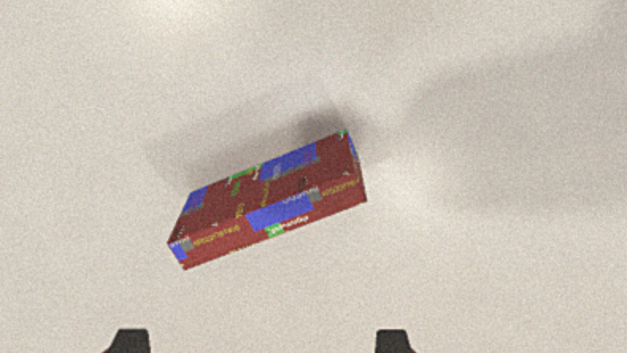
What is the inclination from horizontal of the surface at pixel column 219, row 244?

0 degrees.

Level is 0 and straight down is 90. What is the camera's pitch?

65 degrees.

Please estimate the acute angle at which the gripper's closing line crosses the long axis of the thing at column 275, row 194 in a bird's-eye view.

25 degrees.

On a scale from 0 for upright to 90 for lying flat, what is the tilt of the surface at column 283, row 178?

0 degrees.

